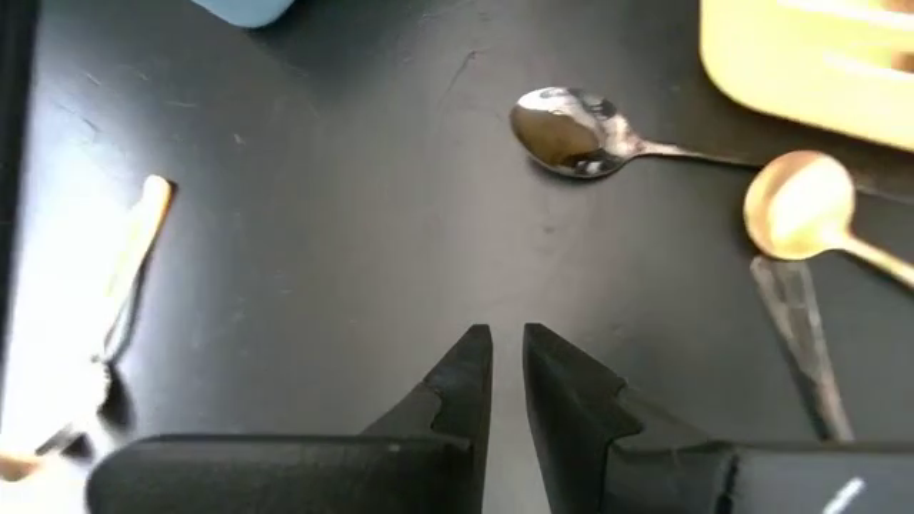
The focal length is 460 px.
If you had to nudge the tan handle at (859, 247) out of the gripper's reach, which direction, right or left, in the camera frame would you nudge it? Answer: Right
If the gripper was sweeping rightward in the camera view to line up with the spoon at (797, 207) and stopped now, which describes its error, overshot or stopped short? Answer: Stopped short
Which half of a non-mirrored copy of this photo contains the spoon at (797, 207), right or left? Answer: Right
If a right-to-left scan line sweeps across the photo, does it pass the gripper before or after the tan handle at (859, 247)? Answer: After
